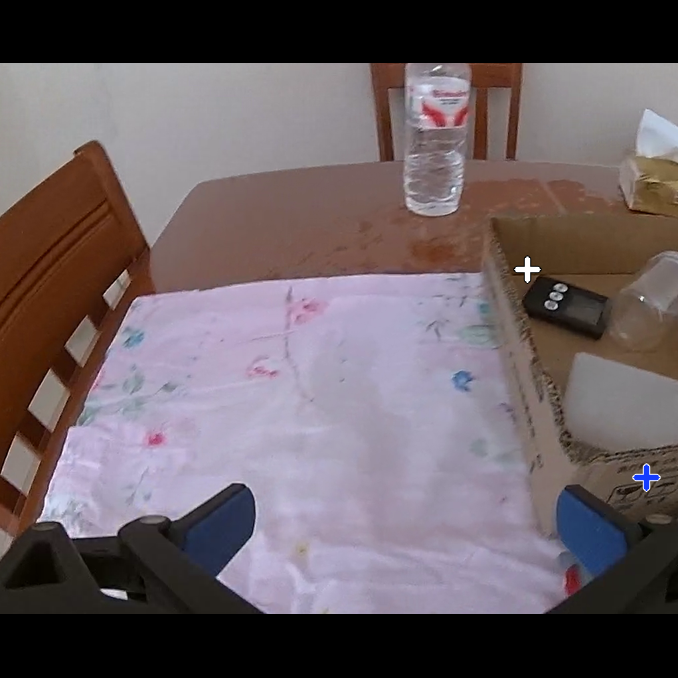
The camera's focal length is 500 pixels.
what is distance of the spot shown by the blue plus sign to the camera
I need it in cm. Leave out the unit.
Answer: 19.7
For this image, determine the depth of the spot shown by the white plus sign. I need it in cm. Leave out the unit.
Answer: 40.4
